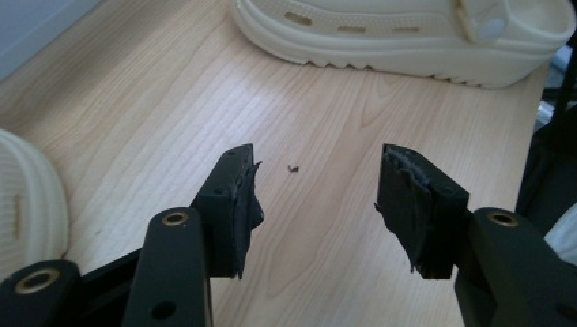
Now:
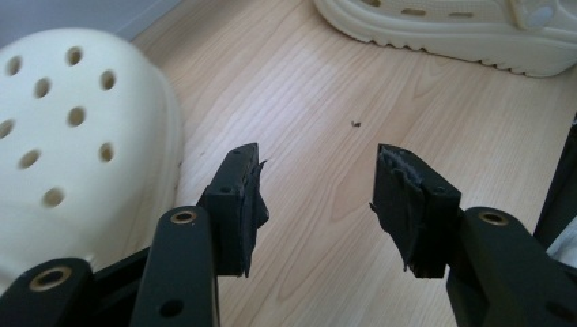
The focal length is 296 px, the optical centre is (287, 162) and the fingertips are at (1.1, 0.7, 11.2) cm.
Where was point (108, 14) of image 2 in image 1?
out of view
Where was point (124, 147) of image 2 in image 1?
out of view
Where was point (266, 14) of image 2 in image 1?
[179, 38]
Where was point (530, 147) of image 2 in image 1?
[490, 171]
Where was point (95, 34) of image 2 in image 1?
out of view
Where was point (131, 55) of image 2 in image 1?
out of view
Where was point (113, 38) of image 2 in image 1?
out of view
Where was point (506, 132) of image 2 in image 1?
[465, 157]
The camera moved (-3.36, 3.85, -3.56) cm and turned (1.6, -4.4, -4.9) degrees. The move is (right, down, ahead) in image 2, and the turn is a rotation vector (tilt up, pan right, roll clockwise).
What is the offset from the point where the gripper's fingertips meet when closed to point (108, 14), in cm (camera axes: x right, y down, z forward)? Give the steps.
Same point in image 1: out of view, so can't triangulate
Depth ≈ 20.9 cm
Right of the camera ≈ -12.8 cm
Down from the camera ≈ -10.6 cm
Offset = (right, down, depth) - fingertips = (-12.8, -10.6, 20.9) - (1.1, 0.7, 11.2) = (-13.9, -11.3, 9.7) cm
Between the fingers? no
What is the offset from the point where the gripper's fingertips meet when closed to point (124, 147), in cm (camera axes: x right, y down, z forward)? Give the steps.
Same point in image 1: out of view, so can't triangulate
Depth ≈ 12.8 cm
Right of the camera = (x - centre x) · depth / focal length = (124 - 287) · 12.8 / 296 = -7.0 cm
Down from the camera = (y - centre y) · depth / focal length = (147 - 162) · 12.8 / 296 = -0.6 cm
Offset = (right, down, depth) - fingertips = (-7.0, -0.6, 12.8) - (1.1, 0.7, 11.2) = (-8.1, -1.3, 1.6) cm
Between the fingers? no
